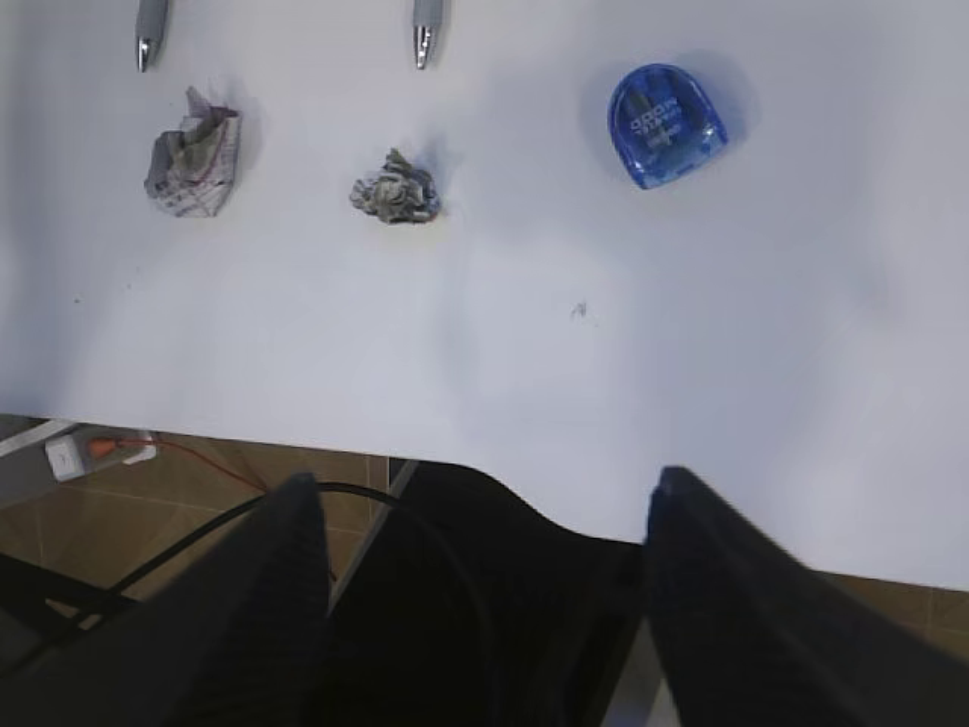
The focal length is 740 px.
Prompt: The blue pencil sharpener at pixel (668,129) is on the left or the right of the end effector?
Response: Should be right.

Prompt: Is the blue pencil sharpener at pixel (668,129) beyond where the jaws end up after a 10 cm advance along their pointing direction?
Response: Yes

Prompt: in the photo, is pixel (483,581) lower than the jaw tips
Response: Yes.

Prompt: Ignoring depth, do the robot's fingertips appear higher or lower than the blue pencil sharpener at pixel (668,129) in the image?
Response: In the image, the robot's fingertips appear lower than the blue pencil sharpener at pixel (668,129).

